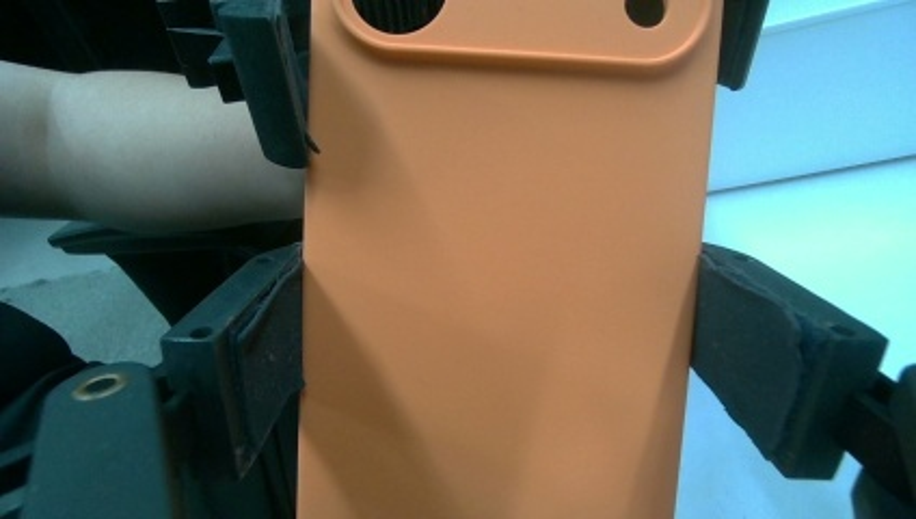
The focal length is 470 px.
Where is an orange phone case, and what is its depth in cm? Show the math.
Location: (513, 122)
Edge pixels: (304, 253), (695, 264)
Span in pixels = sqrt((695 - 304)^2 + (264 - 253)^2) = 391 px
Physical span ≈ 6.4 cm
Depth = focal length * physical span / span in pixels = 470 * 6.4 / 391 = 7.7 cm
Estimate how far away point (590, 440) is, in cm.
8.0
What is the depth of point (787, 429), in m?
0.07
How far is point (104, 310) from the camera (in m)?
1.40
